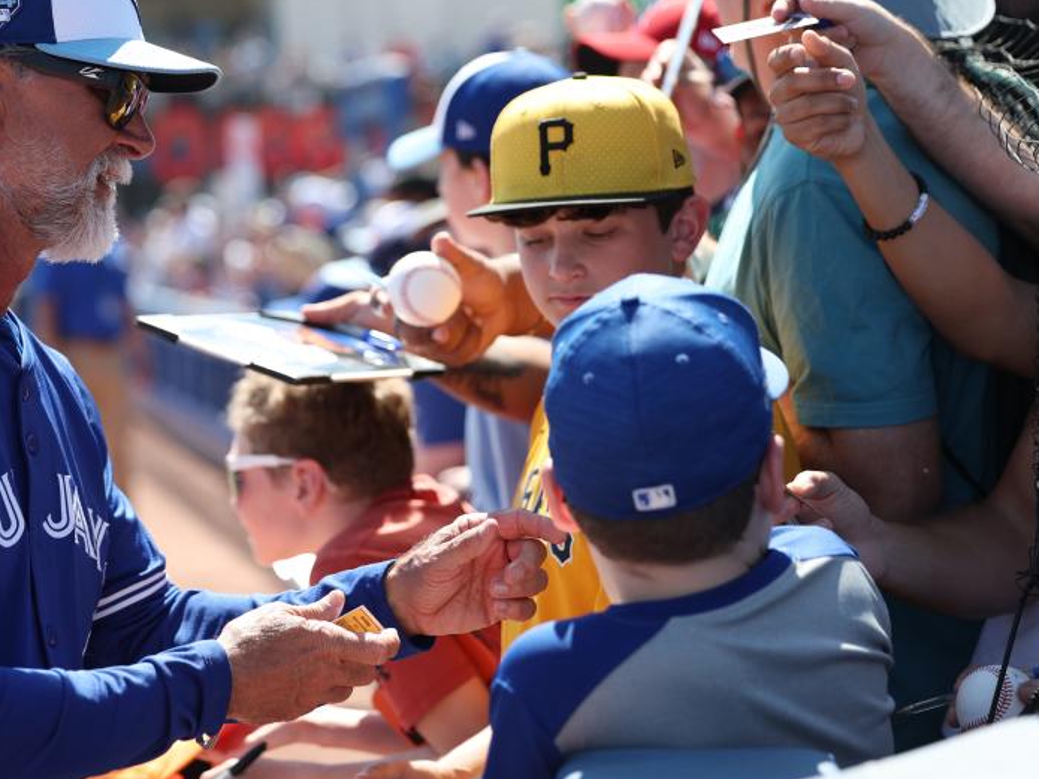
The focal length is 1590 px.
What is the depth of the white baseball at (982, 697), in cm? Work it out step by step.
Edge pixels: (952, 705), (1025, 705)
Real size ≈ 11.1 cm
Size in pixels = 1025 - 952 = 73 px
Distance = focal length × real size / size in pixels = 1590 × 11.1 / 73 = 241.8 cm
